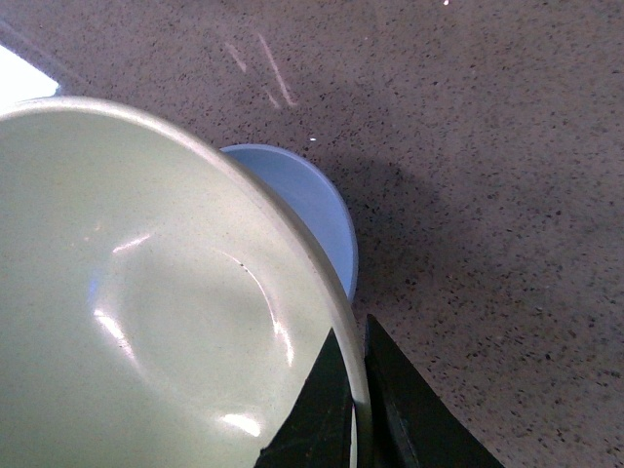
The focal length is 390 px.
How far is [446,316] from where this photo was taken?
0.219m

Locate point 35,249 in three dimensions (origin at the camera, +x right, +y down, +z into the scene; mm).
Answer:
(-93, 3, 130)

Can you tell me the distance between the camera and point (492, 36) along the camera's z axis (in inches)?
9.84

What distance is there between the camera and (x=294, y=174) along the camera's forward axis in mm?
215

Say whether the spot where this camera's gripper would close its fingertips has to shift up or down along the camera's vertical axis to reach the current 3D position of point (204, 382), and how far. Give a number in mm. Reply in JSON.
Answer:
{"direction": "down", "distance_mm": 29}

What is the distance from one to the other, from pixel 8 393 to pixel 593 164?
290 millimetres

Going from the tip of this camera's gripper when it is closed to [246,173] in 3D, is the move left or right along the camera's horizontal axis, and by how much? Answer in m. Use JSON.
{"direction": "left", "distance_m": 0.020}

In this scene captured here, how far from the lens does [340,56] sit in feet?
0.917

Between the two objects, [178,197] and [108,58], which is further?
[108,58]

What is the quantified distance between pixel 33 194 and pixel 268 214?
0.300 ft

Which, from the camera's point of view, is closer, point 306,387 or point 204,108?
point 306,387

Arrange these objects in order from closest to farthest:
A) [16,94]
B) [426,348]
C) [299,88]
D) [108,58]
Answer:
1. [426,348]
2. [299,88]
3. [108,58]
4. [16,94]

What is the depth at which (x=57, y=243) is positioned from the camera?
13.1 centimetres

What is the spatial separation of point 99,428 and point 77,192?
8.4cm

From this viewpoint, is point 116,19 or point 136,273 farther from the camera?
point 116,19

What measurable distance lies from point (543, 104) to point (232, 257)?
8.38 inches

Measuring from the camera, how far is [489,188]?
0.229 m

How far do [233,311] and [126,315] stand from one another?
42 mm

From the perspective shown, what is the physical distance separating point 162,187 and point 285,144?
0.168m

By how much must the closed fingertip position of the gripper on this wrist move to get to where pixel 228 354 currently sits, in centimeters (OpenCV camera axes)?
(-3.7, 1.8, 3.5)

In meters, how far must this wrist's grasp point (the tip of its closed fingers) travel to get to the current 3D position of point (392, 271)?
0.140

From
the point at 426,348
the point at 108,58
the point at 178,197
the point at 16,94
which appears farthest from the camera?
the point at 16,94

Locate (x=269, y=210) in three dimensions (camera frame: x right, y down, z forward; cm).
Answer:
(-0.8, -0.5, 7.1)

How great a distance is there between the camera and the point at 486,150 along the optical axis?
234 millimetres

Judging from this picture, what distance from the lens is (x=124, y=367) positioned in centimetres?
14.2

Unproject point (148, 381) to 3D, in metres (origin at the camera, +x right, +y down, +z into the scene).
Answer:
(-0.060, 0.053, 0.142)

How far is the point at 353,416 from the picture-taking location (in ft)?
0.248
